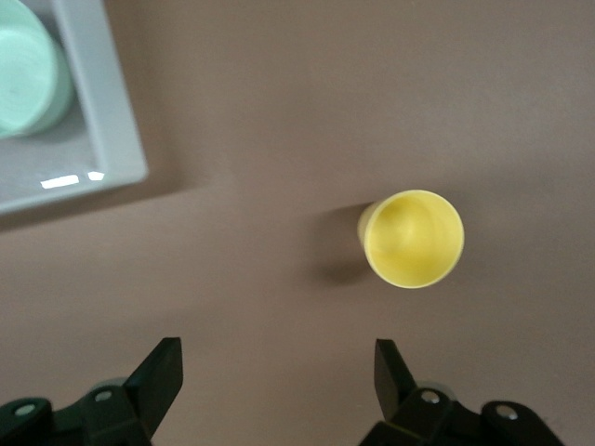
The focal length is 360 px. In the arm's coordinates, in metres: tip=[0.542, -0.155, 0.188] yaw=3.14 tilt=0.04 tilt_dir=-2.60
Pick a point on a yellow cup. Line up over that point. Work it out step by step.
Yellow cup: pixel (412, 234)
Where the gripper would land: (284, 276)
Offset right in the picture ≈ 0.125 m
Offset up in the picture ≈ 0.039 m
Picture right, in the arm's axes = (cos(yaw), sin(yaw)) = (cos(3.14), sin(3.14)) = (-1.000, 0.002)
Picture up, in the arm's axes = (-sin(yaw), cos(yaw)) = (-0.002, -1.000)
Move = offset right × picture right + offset up × picture up = 0.125 × (-1.000, 0.002) + 0.039 × (-0.002, -1.000) = (-0.125, -0.039) m
Goal = tip + move = (0.542, -0.155) + (-0.125, -0.039) = (0.417, -0.194) m
Distance to move = √((-0.125)² + (-0.039)²) = 0.131 m
Already lined up (within 0.02 m)? 0.131 ≥ 0.02, so no
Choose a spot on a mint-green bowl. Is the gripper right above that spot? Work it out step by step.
Mint-green bowl: pixel (35, 83)
Where the gripper would land: (284, 276)
Offset right in the picture ≈ -0.226 m
Offset up in the picture ≈ 0.190 m
Picture right, in the arm's axes = (cos(yaw), sin(yaw)) = (cos(3.14), sin(3.14)) = (-1.000, 0.002)
Picture up, in the arm's axes = (-sin(yaw), cos(yaw)) = (-0.002, -1.000)
Move = offset right × picture right + offset up × picture up = -0.226 × (-1.000, 0.002) + 0.190 × (-0.002, -1.000) = (0.226, -0.190) m
Goal = tip + move = (0.542, -0.155) + (0.226, -0.190) = (0.768, -0.345) m
Distance to move = √(0.226² + (-0.190)²) = 0.295 m
Lined up (within 0.02 m)? 0.295 ≥ 0.02, so no
